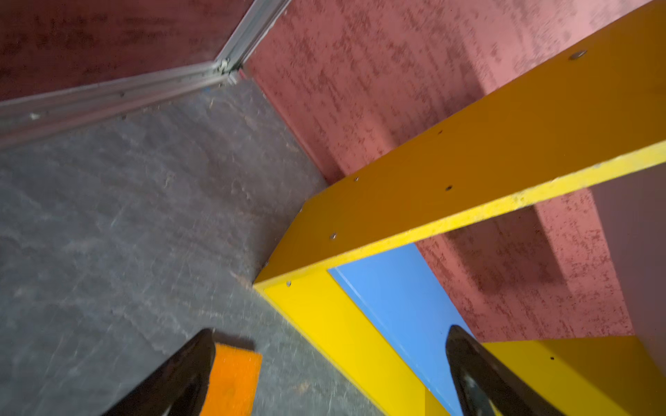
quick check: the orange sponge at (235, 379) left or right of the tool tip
Left.

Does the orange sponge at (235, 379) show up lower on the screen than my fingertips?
Yes.

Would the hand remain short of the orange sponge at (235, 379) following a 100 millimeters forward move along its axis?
No.

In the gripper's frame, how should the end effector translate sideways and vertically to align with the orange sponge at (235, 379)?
Left 104 millimeters / down 182 millimeters.

